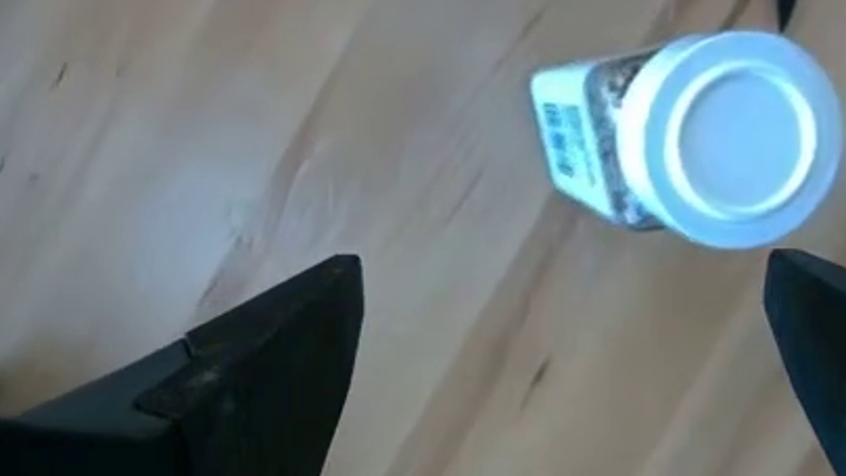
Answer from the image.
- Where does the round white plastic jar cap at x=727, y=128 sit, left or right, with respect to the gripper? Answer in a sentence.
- With the gripper as reference, the round white plastic jar cap at x=727, y=128 sits to the right.
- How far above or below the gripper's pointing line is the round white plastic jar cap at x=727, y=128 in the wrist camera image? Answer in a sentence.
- To bring the jaws onto the round white plastic jar cap at x=727, y=128 vertically in the wrist view, the gripper should travel 15 mm up.
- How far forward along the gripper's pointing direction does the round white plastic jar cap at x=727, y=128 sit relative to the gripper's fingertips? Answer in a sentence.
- The approach-axis offset between the TCP and the round white plastic jar cap at x=727, y=128 is 34 mm.
